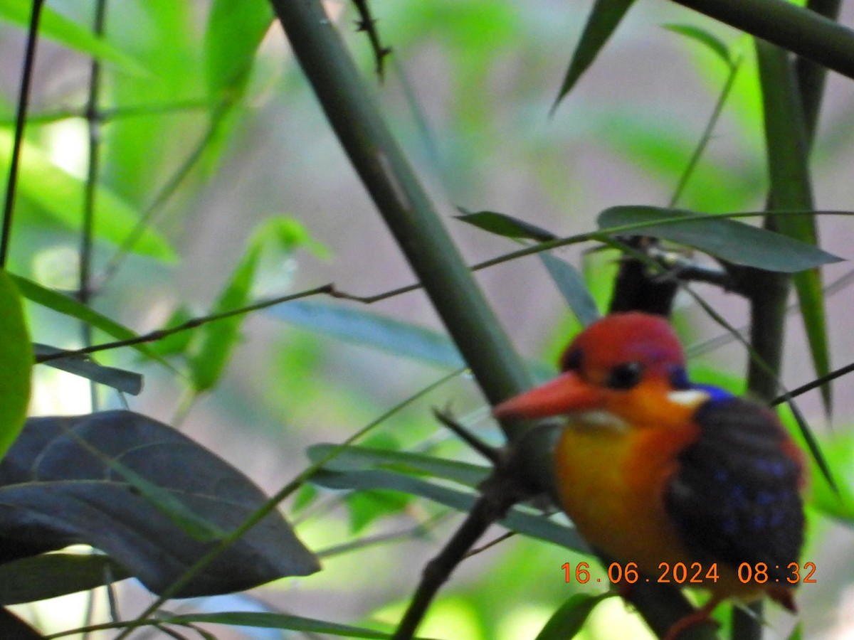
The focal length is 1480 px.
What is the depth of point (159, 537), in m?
0.358
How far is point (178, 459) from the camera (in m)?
0.372
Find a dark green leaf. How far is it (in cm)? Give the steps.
Pixel: (452, 500)
Opposite edges: (313, 475), (585, 545)
Apparent size = √((585 - 313)² + (545 - 475)²) = 281 px
Physical size ≈ 7.4 cm
Depth = focal length × physical size / apparent size = 1480 × 7.4 / 281 = 39.0 cm
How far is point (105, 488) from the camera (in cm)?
37.0
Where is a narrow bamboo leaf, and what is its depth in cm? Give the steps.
Pixel: (791, 188)
Opposite edges: (766, 43), (828, 411)
Apparent size = √((828 - 766)² + (411 - 43)²) = 373 px
Physical size ≈ 10.1 cm
Depth = focal length × physical size / apparent size = 1480 × 10.1 / 373 = 40.1 cm
